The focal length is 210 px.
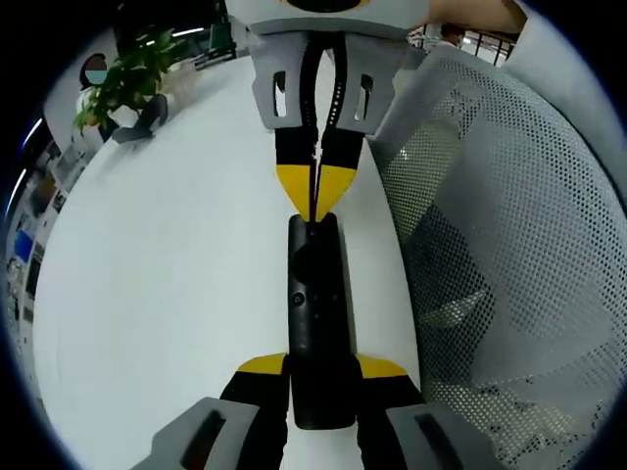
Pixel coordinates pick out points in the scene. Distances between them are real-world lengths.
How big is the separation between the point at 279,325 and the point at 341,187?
98 millimetres

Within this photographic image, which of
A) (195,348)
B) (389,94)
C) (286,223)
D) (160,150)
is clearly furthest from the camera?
(160,150)

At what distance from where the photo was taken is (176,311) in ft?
0.44

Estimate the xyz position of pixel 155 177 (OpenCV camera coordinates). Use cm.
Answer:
(-25.1, -11.0, 21.5)

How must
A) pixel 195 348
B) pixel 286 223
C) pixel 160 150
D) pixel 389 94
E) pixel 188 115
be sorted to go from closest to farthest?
pixel 389 94 → pixel 195 348 → pixel 286 223 → pixel 160 150 → pixel 188 115

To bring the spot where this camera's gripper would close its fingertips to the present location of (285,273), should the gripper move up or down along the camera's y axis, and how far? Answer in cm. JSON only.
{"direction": "up", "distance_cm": 3.5}

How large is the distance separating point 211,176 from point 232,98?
0.942 ft

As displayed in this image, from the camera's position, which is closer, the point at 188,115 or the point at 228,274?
the point at 228,274

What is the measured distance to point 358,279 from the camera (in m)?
0.15

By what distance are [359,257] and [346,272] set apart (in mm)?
16

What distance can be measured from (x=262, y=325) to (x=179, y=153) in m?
0.29

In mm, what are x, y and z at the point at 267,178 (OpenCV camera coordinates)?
(-57, -74, 194)

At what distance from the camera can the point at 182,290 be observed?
14.2 cm

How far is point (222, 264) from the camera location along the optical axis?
0.15 m

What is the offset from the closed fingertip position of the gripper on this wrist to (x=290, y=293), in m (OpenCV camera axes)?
(-0.019, -0.025, 0.001)

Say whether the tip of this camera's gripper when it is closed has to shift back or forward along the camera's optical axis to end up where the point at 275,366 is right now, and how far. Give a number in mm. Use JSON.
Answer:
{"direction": "back", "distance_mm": 42}

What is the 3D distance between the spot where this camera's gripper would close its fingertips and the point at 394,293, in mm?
59

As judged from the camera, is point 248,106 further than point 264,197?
Yes

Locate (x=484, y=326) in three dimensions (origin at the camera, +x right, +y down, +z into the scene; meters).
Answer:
(0.112, 0.052, 0.106)

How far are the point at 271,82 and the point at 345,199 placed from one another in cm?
11.9

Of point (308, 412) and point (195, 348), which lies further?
point (195, 348)

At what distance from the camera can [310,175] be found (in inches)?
4.48

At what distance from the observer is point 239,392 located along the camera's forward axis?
6.1 centimetres

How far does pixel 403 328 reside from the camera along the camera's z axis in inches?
5.09

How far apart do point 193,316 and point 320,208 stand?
0.13m

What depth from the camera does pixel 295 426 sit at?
0.326 ft

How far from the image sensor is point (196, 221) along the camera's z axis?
17.3 cm
